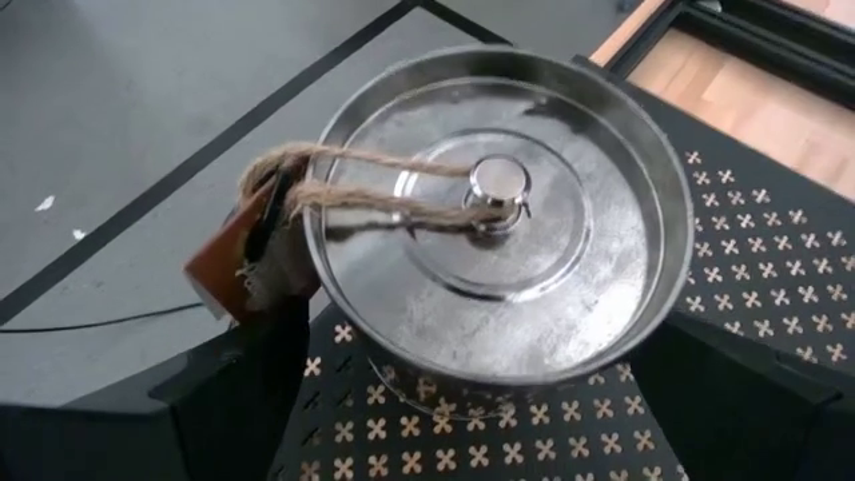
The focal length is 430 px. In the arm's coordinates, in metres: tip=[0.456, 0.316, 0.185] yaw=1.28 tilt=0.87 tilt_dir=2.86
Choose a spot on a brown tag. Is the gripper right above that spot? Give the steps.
Brown tag: at (247, 261)
Going straight down, the gripper lands at: (470, 320)
Gap right in the image ≈ -0.048 m
Gap up in the image ≈ 0.004 m
Image right, in the arm's axes = (cos(yaw), sin(yaw)) = (cos(1.28), sin(1.28)) = (0.287, 0.958)
Image up, in the arm's axes = (-sin(yaw), cos(yaw)) = (-0.958, 0.287)
Move = gap right · image right + gap up · image up = -0.048 · (0.287, 0.958) + 0.004 · (-0.958, 0.287) = (-0.018, -0.045) m
New position = tip + move = (0.456, 0.316) + (-0.018, -0.045) = (0.438, 0.271) m
Length of the move = √((-0.018)² + (-0.045)²) = 0.048 m
Lined up (within 0.02 m)? 0.048 ≥ 0.02, so no
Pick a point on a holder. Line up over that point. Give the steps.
Holder: at (501, 219)
Going straight down, the gripper lands at: (470, 320)
Gap right in the image ≈ 0.006 m
Gap up in the image ≈ 0.012 m
Image right, in the arm's axes = (cos(yaw), sin(yaw)) = (cos(1.28), sin(1.28)) = (0.287, 0.958)
Image up, in the arm's axes = (-sin(yaw), cos(yaw)) = (-0.958, 0.287)
Move = gap right · image right + gap up · image up = 0.006 · (0.287, 0.958) + 0.012 · (-0.958, 0.287) = (-0.010, 0.009) m
New position = tip + move = (0.456, 0.316) + (-0.010, 0.009) = (0.446, 0.325) m
Length of the move = √((-0.010)² + 0.009²) = 0.013 m
Lined up before the move (within 0.02 m)? 0.013 < 0.02, so yes
